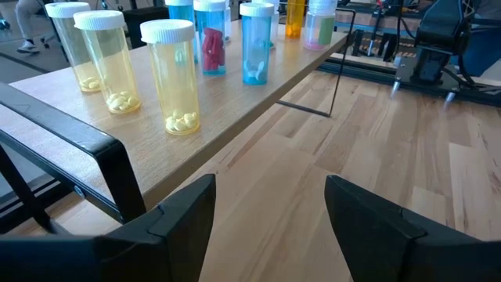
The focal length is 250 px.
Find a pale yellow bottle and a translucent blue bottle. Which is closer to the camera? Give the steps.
Pale yellow bottle: pixel (102, 23), depth ≈ 14.3 cm
Translucent blue bottle: pixel (256, 12), depth ≈ 19.2 cm
Compare the depths: 14.3 < 19.2
Closer: pale yellow bottle
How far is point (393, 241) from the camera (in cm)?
6.5
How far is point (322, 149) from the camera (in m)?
0.394
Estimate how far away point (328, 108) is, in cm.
50.6
